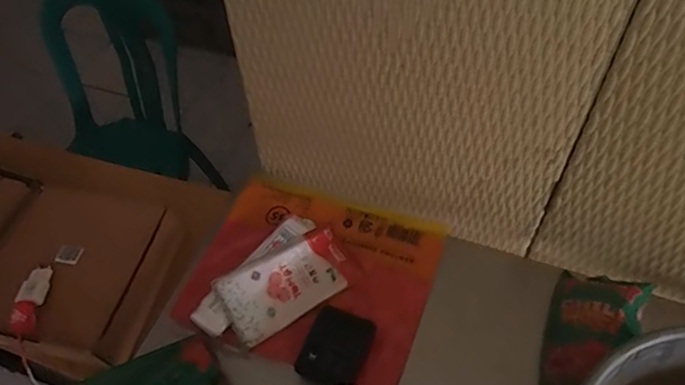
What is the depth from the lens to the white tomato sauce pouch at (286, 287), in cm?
79.8
